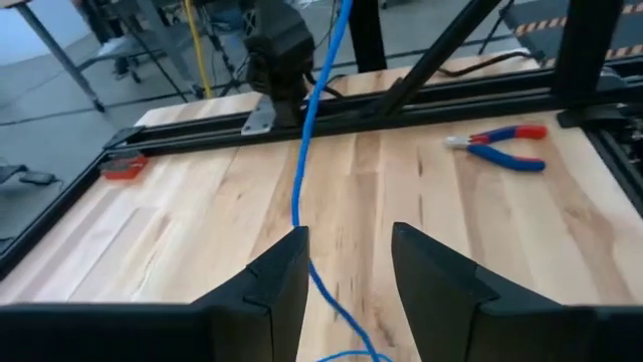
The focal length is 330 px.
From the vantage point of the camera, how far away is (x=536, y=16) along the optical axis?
206.3 cm

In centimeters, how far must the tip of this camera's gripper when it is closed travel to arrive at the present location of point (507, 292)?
5.4

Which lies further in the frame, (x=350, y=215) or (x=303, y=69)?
(x=303, y=69)

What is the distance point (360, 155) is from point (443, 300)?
1.180 ft

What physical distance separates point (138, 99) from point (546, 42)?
10.029 feet

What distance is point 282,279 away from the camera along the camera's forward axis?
0.066 m

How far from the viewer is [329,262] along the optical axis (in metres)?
0.317

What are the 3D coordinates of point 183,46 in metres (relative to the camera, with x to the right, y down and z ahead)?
(-1.127, -1.098, 2.588)

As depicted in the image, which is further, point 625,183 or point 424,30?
point 424,30

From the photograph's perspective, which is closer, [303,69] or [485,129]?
[485,129]

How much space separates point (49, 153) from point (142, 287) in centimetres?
288.0

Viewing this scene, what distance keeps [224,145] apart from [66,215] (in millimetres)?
262

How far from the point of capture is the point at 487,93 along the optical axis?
440mm

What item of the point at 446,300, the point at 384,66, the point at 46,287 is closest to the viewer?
the point at 446,300

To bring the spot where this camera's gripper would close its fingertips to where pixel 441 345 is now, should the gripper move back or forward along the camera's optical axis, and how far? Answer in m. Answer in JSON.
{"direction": "back", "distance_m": 0.037}

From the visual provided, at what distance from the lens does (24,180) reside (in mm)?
2180

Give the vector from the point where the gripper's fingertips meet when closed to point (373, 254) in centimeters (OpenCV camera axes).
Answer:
(3.7, 4.9, 20.2)

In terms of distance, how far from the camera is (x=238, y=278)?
0.221 feet

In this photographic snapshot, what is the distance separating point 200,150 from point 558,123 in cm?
50.2

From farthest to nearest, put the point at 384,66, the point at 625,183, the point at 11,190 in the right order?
the point at 11,190, the point at 384,66, the point at 625,183

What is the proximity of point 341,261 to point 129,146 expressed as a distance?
46.6 centimetres

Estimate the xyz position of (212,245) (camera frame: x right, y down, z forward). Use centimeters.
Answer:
(-12.8, 7.1, 37.2)

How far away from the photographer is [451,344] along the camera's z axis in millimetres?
68

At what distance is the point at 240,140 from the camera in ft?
1.662

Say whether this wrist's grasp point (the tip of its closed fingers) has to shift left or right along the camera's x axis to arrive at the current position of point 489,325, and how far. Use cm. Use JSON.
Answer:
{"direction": "right", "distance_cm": 1.8}

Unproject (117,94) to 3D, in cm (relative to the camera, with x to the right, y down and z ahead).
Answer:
(-196.0, -85.1, 305.3)

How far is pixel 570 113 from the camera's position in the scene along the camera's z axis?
0.374 m
